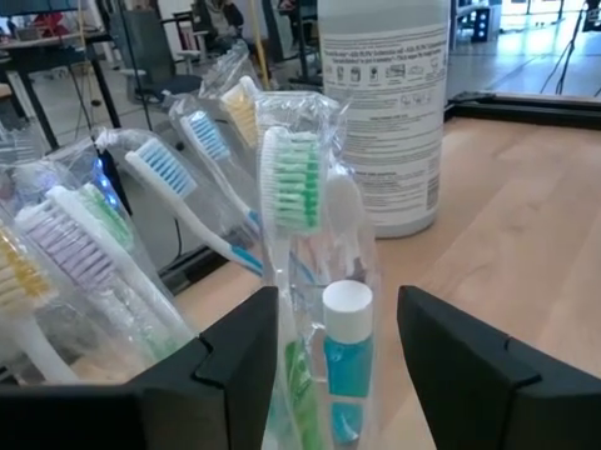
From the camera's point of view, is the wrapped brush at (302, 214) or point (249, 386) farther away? the wrapped brush at (302, 214)
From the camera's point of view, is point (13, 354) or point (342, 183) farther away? point (342, 183)
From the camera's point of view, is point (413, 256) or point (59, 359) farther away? point (413, 256)
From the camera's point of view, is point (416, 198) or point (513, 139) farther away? point (513, 139)
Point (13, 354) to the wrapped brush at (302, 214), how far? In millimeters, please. about 90 millimeters
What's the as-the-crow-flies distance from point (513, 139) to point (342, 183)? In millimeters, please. about 523 millimeters
